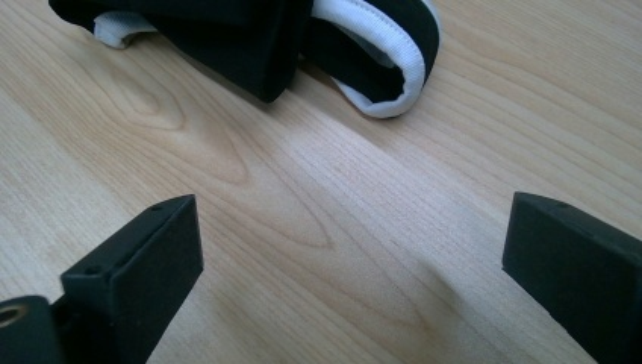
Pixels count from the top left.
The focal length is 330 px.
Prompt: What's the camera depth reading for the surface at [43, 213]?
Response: The camera is 11.6 centimeters from the surface at [43, 213].

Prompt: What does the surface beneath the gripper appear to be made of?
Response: Wood or wood-effect laminate

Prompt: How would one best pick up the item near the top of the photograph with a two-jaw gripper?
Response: Close the jaws gently around a raised fold and lift slowly.

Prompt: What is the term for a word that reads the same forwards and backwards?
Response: A palindrome

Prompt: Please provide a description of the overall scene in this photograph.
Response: The photograph shows a pale surface with a visible grain pattern, viewed from above at an angle. A folded or bunched dark item with white edging lies near the top, partly outside the frame. Two black gripper jaws extend into view from the lower left and the right.

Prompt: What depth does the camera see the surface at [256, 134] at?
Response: It's about 13.5 centimeters away.

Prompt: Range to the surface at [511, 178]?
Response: The depth is 13.2 centimeters.

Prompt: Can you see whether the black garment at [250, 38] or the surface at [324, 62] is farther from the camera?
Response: My answer is the surface at [324, 62].

